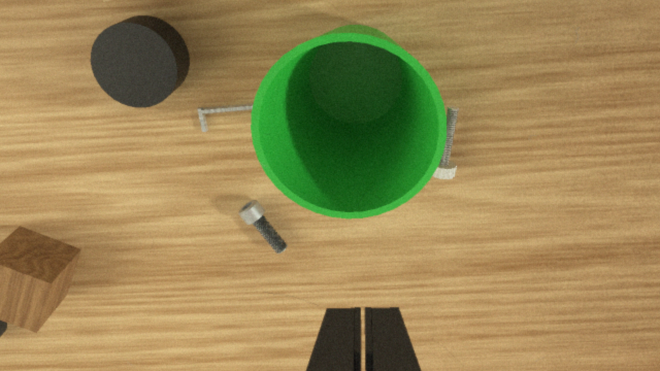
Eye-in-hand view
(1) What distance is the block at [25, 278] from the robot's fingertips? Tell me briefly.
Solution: Something like 24.7 centimetres.
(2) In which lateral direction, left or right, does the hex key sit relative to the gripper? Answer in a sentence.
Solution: The answer is left.
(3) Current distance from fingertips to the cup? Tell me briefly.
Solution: Around 17.7 centimetres to the cup.
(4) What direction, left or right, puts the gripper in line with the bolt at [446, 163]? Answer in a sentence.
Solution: I'd say right.
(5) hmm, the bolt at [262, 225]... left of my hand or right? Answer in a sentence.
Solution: For the bolt at [262, 225], it's left.
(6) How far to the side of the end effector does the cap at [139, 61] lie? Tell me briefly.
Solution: Close to 10.2 centimetres to the left.
